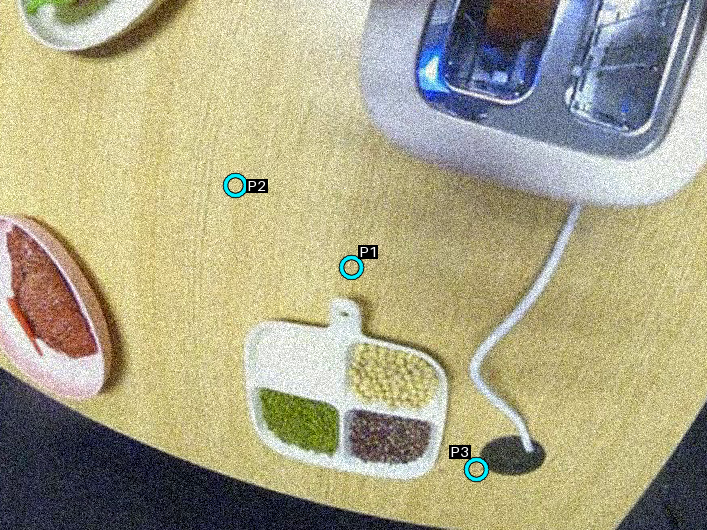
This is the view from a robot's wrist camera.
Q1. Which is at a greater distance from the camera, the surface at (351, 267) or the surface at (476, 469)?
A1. surface at (476, 469)

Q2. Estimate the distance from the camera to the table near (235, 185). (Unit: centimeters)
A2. 36.5

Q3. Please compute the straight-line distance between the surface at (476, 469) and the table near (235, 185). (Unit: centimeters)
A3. 33.8

